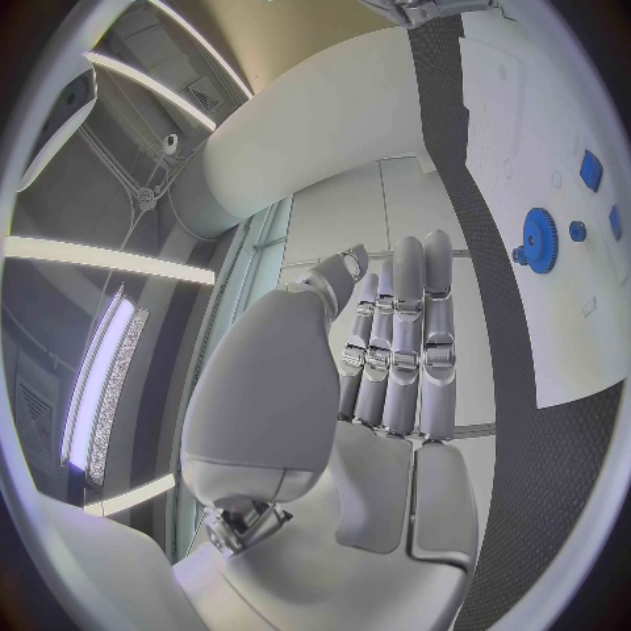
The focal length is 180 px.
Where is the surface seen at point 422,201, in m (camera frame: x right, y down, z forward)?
(0.841, -0.752, 1.195)

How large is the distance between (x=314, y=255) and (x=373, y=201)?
2.084 feet

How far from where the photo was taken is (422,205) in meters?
1.185

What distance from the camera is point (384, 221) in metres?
1.257

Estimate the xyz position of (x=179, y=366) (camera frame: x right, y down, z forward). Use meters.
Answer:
(-1.209, 0.339, 1.252)

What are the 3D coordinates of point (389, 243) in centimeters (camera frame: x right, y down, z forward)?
(50.5, -42.0, 117.8)

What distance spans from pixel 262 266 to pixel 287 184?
27.67 inches

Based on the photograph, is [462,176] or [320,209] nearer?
[462,176]

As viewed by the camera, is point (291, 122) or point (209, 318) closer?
point (291, 122)

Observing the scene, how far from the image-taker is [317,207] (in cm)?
156.5

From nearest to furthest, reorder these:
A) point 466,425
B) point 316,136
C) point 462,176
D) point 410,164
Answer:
point 462,176 < point 466,425 < point 316,136 < point 410,164

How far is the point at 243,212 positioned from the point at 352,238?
101.6 centimetres

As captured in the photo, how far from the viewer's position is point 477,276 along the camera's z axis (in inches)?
13.20

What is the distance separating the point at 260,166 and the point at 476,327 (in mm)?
1730

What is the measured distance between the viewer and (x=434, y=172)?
48.94 inches

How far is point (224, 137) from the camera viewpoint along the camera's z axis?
3.263 ft

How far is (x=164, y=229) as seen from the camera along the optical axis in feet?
4.002

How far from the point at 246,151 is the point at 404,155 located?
4.860 ft

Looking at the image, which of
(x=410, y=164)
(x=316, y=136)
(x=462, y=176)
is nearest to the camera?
(x=462, y=176)

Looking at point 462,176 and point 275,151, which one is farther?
point 275,151

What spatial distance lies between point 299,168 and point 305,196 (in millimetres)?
514

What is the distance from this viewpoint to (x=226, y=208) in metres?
1.375

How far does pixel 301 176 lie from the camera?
1243 mm
